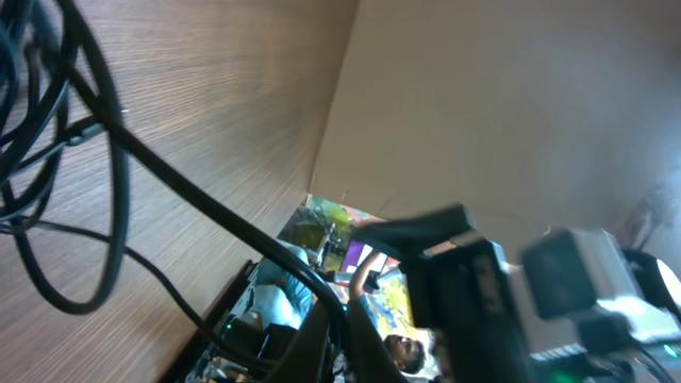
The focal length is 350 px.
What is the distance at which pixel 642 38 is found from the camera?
68.4 centimetres

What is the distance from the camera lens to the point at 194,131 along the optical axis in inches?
12.43

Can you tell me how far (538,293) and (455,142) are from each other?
0.724 metres

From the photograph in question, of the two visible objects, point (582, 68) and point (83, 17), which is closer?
point (83, 17)

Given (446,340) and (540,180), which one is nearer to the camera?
(446,340)

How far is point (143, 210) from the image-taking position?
28.3 centimetres

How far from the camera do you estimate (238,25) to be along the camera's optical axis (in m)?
0.324

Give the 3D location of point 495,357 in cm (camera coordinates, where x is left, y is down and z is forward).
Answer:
(-8.6, 9.2, 19.1)

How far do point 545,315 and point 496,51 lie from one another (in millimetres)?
719

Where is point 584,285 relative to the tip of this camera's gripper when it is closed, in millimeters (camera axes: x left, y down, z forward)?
(-117, 11, 68)

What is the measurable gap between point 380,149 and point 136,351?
70.0cm

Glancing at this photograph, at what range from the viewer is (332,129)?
918 millimetres

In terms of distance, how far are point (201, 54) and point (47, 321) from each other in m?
0.222

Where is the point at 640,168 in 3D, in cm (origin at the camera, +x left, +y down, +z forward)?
(-69.4, -5.6, 79.3)

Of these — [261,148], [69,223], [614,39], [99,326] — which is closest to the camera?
[69,223]

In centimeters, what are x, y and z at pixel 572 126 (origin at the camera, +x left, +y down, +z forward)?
(-53.3, -15.3, 78.7)

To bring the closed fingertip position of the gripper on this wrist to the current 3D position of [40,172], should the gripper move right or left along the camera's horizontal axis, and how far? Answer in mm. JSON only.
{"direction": "left", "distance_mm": 157}

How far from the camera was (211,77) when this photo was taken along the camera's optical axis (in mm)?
309

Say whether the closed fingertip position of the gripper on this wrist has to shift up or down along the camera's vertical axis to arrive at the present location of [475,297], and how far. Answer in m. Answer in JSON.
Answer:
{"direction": "down", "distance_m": 0.033}

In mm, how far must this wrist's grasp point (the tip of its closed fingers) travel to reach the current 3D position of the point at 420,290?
160

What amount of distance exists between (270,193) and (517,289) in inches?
19.43

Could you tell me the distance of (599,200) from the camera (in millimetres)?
850

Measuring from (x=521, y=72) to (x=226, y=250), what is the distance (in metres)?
0.715

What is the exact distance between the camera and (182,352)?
1.581 ft

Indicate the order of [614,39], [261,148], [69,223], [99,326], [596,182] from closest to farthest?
[69,223], [99,326], [261,148], [614,39], [596,182]

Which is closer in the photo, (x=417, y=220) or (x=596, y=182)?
(x=417, y=220)

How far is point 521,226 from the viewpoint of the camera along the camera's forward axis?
3.054ft
